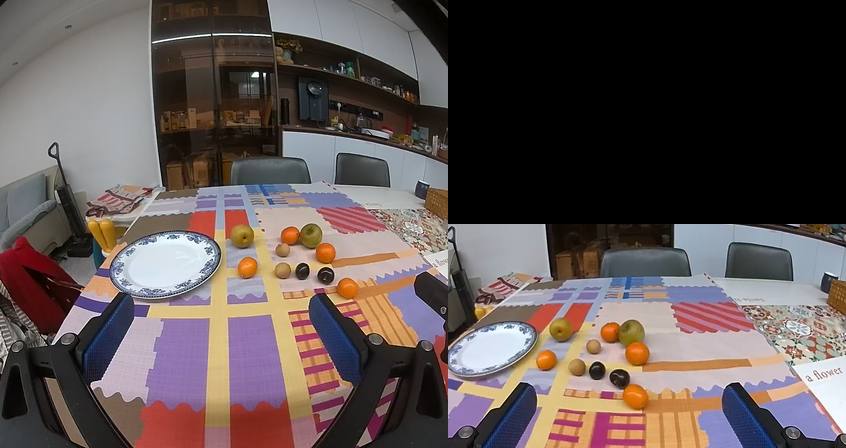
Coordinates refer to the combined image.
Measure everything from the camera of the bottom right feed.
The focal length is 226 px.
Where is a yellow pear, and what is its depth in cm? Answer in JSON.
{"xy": [561, 329], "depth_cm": 43.2}
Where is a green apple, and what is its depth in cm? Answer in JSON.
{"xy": [631, 332], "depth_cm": 40.5}
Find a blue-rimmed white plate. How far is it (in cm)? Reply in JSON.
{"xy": [460, 367], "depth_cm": 33.8}
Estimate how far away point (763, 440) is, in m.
0.06
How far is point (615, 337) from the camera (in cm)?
43.3
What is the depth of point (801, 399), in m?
0.26
